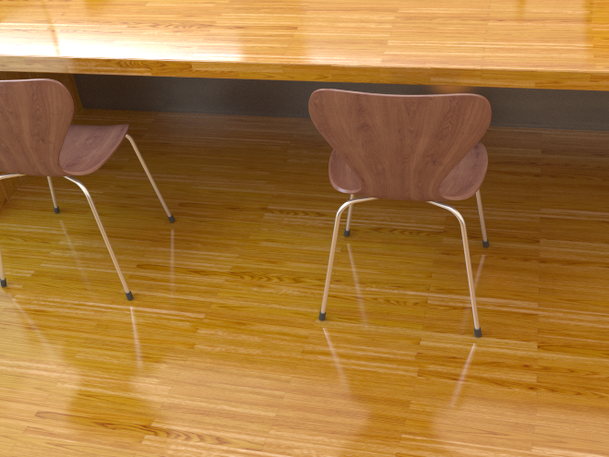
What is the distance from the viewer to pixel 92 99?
10.4 feet

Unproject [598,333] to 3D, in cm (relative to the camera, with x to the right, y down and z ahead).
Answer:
(74, 27, 208)

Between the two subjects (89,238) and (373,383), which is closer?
(373,383)

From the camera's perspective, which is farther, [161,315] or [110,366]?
[161,315]

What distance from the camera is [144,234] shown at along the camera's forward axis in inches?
101

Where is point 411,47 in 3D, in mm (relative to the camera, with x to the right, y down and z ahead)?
(268, -452, 2075)

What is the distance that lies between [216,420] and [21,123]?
0.87 m

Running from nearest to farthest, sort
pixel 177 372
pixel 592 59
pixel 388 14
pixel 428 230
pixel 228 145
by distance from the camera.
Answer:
1. pixel 592 59
2. pixel 177 372
3. pixel 388 14
4. pixel 428 230
5. pixel 228 145

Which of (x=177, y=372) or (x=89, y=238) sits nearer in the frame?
(x=177, y=372)

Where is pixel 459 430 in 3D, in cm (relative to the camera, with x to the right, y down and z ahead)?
(36, 47, 188)

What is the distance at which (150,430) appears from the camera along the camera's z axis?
195cm

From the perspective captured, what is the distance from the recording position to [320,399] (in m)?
1.99

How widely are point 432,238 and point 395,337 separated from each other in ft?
1.37

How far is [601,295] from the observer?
7.19 feet

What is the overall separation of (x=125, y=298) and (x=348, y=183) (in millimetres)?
760

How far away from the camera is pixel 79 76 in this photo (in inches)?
123

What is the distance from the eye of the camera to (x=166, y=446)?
6.26 feet

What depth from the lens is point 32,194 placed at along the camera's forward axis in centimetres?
278

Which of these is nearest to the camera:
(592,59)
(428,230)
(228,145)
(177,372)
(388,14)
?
(592,59)

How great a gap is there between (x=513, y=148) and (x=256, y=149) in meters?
0.88

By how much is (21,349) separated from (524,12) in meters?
1.61

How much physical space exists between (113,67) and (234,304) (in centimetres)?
72

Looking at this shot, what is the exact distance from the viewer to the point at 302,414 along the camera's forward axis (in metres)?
1.96
